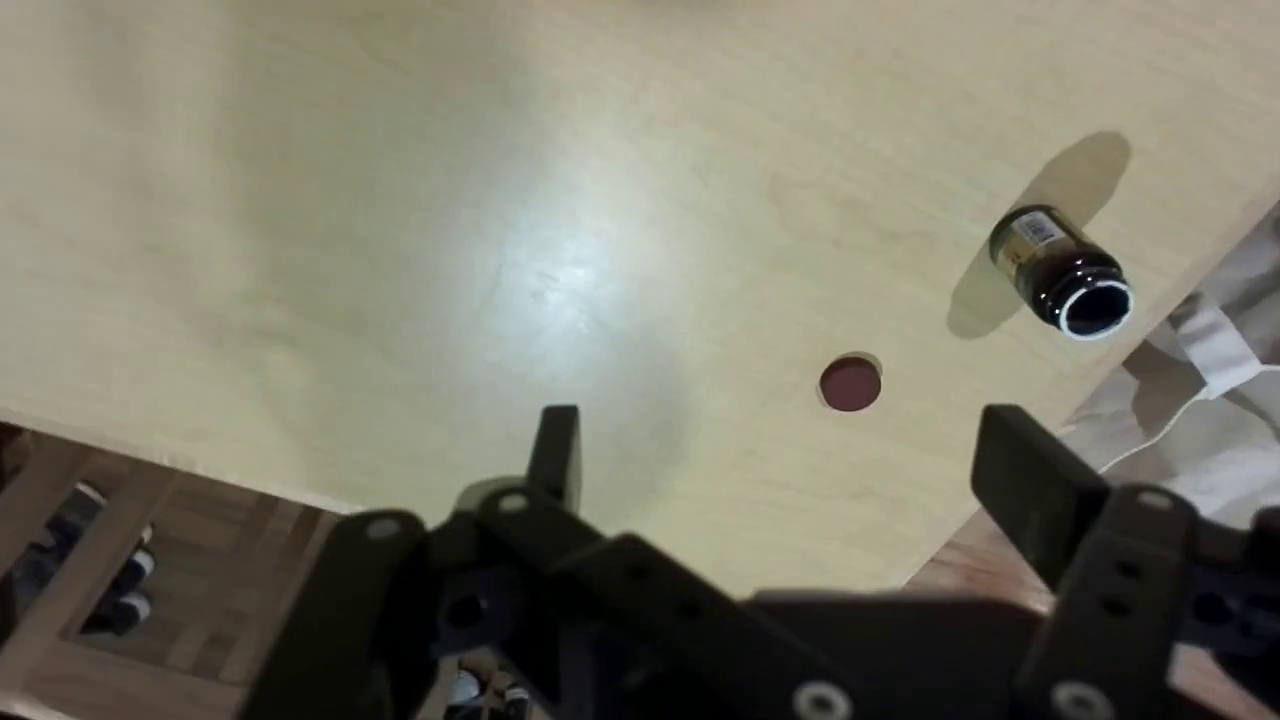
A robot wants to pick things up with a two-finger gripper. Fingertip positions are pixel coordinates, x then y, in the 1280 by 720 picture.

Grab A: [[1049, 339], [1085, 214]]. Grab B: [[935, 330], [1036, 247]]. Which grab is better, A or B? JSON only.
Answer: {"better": "A", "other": "slips"}

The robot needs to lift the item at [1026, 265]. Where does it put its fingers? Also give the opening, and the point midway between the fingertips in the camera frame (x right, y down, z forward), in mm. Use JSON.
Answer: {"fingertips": [[1013, 320], [1121, 236]], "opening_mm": 67, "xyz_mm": [230, -45, 400]}

